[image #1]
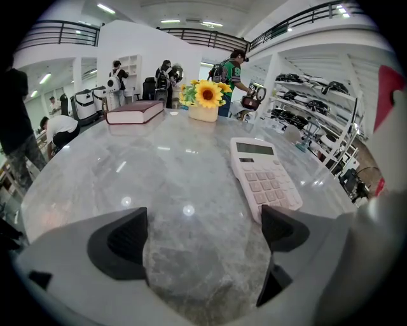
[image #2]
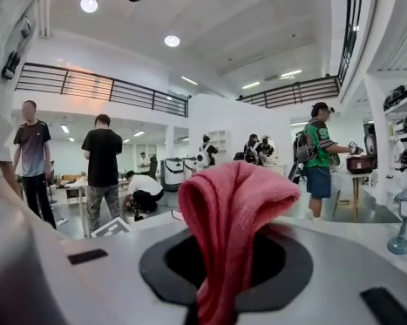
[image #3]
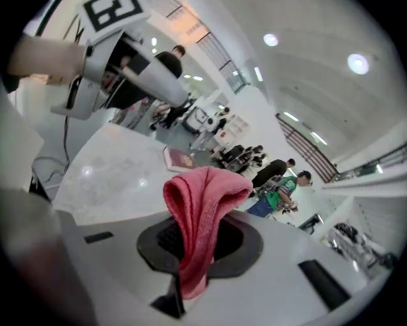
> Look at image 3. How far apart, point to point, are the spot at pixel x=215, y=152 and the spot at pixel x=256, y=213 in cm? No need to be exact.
263cm
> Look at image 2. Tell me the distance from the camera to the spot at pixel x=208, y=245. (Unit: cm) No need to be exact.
8cm
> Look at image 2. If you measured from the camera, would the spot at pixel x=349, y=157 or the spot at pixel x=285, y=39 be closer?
the spot at pixel x=349, y=157
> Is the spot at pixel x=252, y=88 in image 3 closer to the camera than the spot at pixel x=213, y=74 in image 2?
yep
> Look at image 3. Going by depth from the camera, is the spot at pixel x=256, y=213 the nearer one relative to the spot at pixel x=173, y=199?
nope
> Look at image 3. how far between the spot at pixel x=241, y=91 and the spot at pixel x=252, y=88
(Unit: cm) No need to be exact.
53cm
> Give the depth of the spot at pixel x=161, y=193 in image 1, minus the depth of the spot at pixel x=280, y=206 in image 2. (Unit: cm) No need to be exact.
4cm
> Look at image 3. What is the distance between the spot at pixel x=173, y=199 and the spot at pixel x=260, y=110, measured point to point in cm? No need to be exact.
411cm
